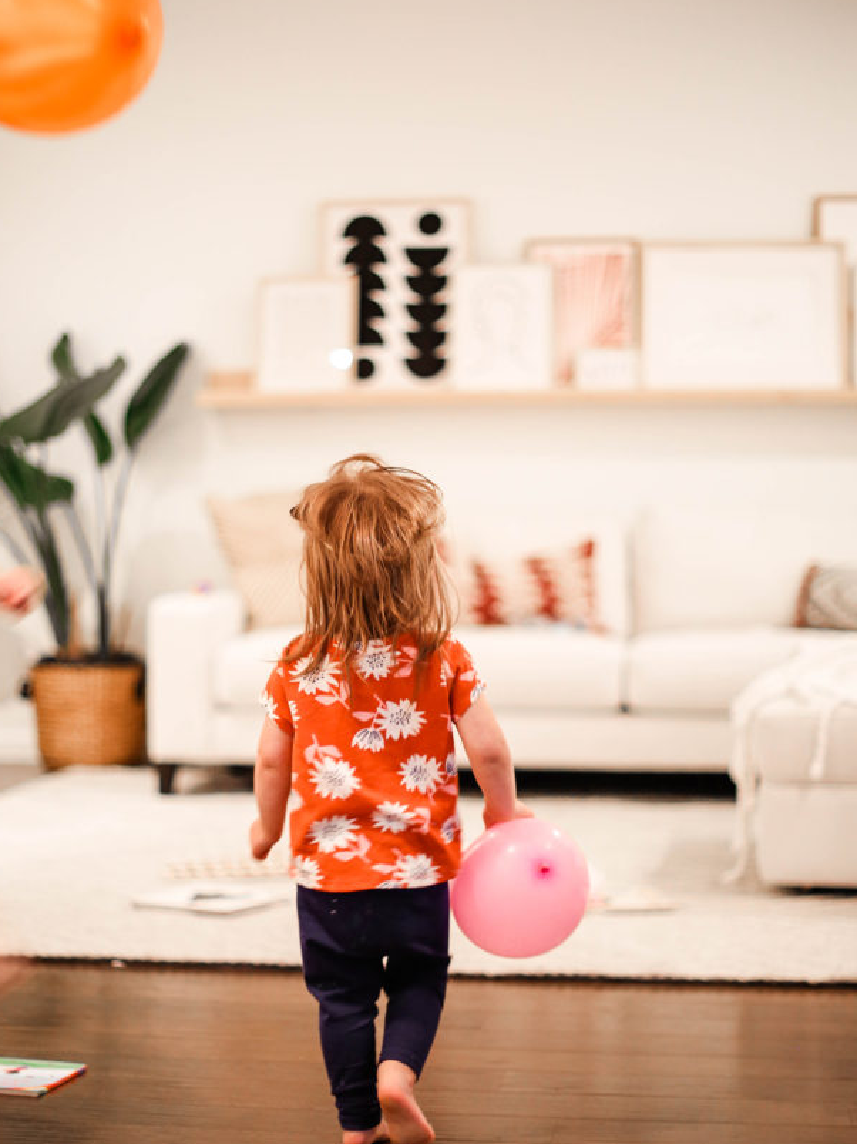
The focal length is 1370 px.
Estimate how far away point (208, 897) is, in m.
2.668
